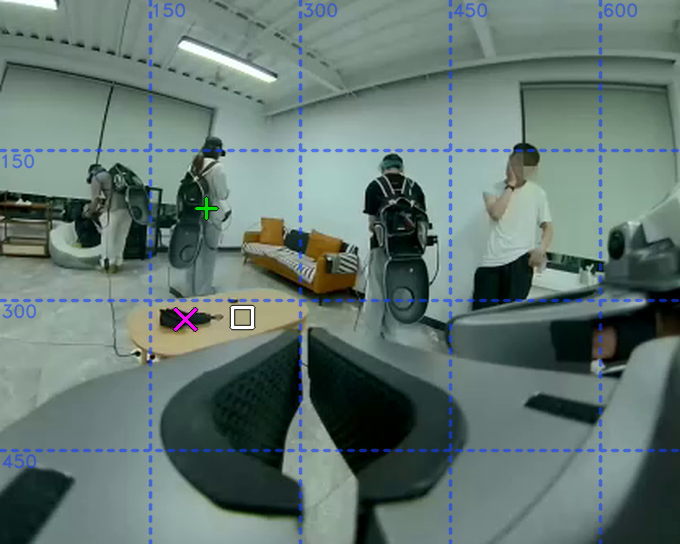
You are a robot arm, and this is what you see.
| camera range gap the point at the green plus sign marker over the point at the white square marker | 0.7 metres |
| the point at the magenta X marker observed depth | 1.0 metres |
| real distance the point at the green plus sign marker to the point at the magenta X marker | 1.3 metres |
